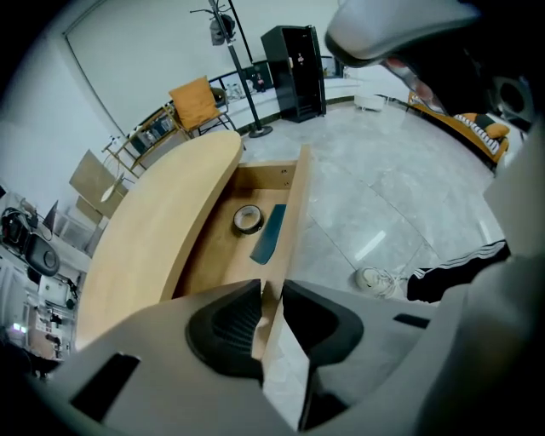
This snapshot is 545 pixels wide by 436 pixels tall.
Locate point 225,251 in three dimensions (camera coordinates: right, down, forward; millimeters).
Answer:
(-87, 61, 230)

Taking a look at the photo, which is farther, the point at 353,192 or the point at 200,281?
the point at 353,192

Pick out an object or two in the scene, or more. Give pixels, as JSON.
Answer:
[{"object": "black cabinet", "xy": [295, 72]}, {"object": "coat stand", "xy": [234, 52]}, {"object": "chair", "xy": [198, 103]}]

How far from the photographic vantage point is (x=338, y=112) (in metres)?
1.32

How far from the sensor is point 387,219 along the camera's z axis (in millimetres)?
515

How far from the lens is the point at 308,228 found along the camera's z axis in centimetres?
60.0

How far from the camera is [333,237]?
1.794ft

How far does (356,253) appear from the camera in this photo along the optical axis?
1.585 ft

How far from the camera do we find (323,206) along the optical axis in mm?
643

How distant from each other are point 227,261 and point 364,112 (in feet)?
7.51

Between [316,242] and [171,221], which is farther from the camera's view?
[316,242]

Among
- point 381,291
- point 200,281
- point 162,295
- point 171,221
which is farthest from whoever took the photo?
point 381,291

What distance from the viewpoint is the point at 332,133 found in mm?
1034

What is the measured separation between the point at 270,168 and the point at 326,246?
1.447 feet

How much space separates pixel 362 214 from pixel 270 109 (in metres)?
1.64

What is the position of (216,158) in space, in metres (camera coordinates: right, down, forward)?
(-0.102, -0.112, 0.217)

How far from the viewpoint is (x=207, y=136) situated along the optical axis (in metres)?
0.33

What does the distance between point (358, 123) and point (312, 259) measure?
1579 millimetres
